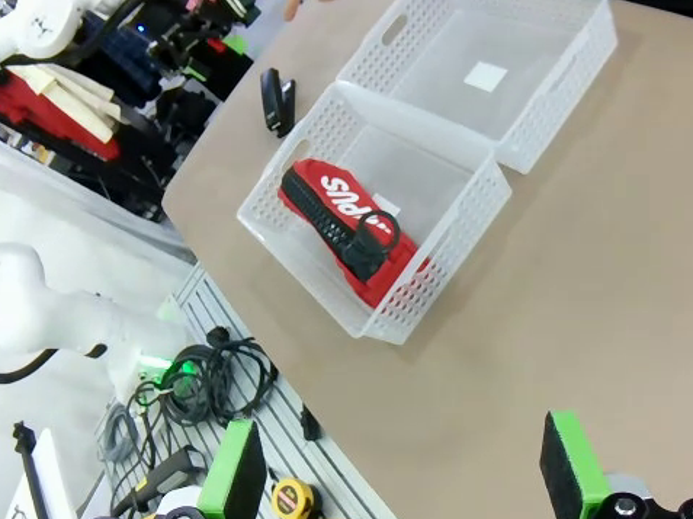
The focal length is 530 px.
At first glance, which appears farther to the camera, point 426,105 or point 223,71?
point 223,71

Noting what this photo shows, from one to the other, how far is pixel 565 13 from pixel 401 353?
41.4 centimetres

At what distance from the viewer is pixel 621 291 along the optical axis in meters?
0.402

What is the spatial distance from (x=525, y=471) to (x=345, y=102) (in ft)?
1.595

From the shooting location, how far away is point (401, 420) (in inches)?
19.25

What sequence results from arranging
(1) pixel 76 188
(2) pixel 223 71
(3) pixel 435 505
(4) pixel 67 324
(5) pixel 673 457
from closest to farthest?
1. (5) pixel 673 457
2. (3) pixel 435 505
3. (4) pixel 67 324
4. (2) pixel 223 71
5. (1) pixel 76 188

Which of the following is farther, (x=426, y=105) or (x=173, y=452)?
(x=173, y=452)

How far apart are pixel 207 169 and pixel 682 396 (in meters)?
0.830

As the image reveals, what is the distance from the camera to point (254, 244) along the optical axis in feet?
2.446

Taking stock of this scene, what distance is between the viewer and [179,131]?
3.153 meters

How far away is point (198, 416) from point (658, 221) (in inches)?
30.02

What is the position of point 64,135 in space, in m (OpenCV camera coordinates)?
(-1.088, -0.475, 1.805)

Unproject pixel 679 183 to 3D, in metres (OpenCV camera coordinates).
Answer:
(0.291, -0.069, 0.399)

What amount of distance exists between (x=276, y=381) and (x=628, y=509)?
0.767 metres

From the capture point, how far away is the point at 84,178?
2.549m

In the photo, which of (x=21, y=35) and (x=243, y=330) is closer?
(x=21, y=35)

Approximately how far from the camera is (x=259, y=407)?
817 mm

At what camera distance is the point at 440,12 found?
0.669 meters

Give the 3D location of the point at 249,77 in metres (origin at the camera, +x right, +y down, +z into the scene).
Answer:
(-0.194, -0.354, 0.987)

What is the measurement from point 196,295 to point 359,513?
57.8cm

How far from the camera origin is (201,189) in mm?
916

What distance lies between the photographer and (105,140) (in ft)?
5.910

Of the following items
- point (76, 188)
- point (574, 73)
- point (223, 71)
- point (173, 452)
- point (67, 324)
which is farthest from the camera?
point (76, 188)
